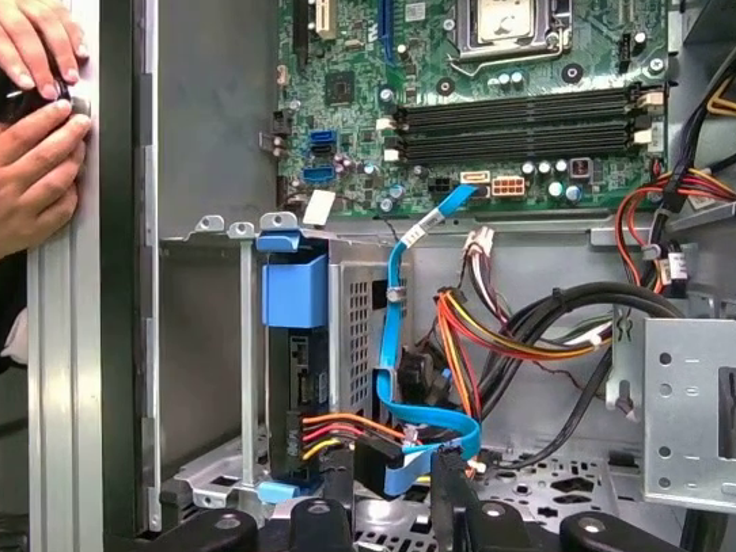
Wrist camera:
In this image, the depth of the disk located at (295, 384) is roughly 23.0 cm.
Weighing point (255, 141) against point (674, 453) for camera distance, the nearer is point (674, 453).
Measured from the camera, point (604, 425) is 33.1 cm away.
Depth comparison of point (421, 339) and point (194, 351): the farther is point (421, 339).
